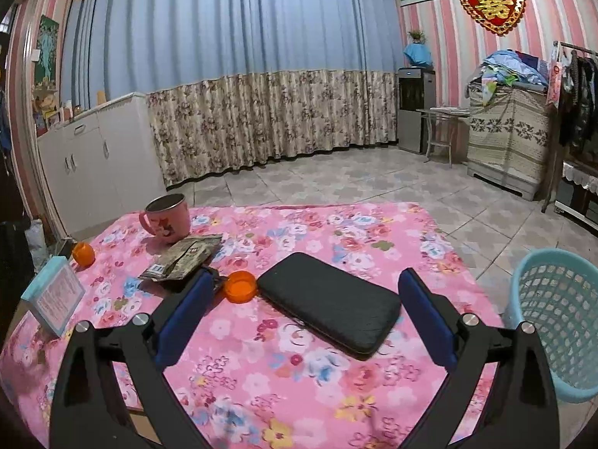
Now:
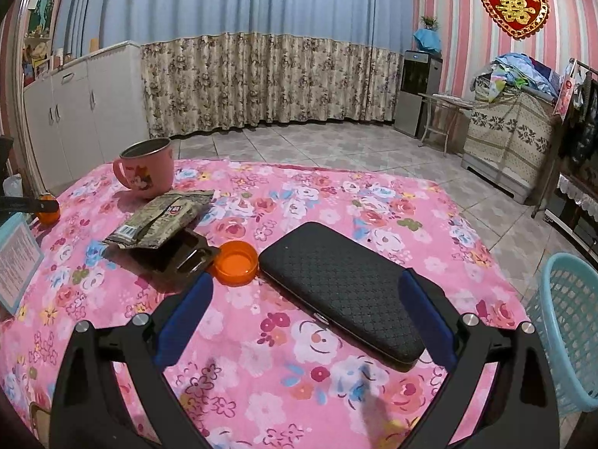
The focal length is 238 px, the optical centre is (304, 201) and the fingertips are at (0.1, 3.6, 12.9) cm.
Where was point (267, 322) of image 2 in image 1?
[261, 325]
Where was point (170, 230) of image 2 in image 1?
[191, 266]
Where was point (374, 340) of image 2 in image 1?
[340, 337]
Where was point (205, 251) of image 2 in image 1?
[217, 280]
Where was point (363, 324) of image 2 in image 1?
[332, 325]
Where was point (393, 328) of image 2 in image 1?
[355, 327]
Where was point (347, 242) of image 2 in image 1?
[323, 266]
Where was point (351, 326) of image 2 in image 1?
[322, 327]
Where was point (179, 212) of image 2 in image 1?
[197, 252]
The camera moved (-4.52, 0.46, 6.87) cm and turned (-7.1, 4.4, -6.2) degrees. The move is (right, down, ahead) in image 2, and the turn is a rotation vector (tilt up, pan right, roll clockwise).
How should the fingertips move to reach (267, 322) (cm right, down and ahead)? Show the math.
Same point in image 1: (261, 325)
Lens distortion: too large to triangulate
Estimated depth ≈ 15.8 cm
Right of the camera ≈ -2.7 cm
Down from the camera ≈ 8.9 cm
From the fingertips = (right, down, depth) - fingertips = (-2.7, 8.9, 15.8) - (0.1, 3.6, 12.9) = (-2.8, 5.3, 2.9) cm
If I closed now, would that point be between the fingertips? no
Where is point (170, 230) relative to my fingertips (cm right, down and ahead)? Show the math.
Same point in image 1: (191, 266)
Lens distortion: too large to triangulate
Estimated depth ≈ 19.6 cm
Right of the camera ≈ -12.5 cm
Down from the camera ≈ 2.7 cm
From the fingertips = (right, down, depth) - fingertips = (-12.5, 2.7, 19.6) - (0.1, 3.6, 12.9) = (-12.6, -0.9, 6.7) cm
If I closed now, would that point be between the fingertips? no
